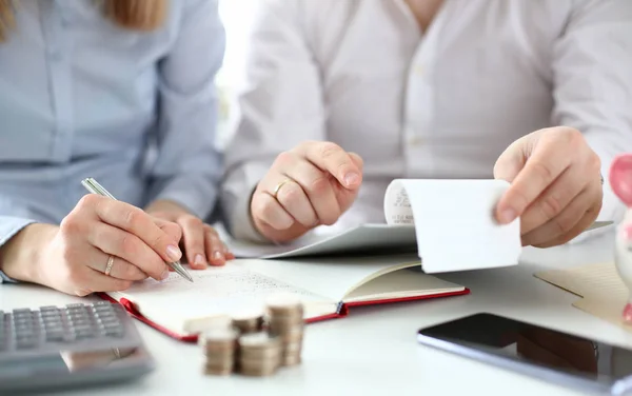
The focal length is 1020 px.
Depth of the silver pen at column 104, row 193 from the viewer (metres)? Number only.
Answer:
0.810
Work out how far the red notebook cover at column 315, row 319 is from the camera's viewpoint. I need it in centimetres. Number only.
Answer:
71.7
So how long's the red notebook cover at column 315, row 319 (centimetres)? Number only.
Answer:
26.8
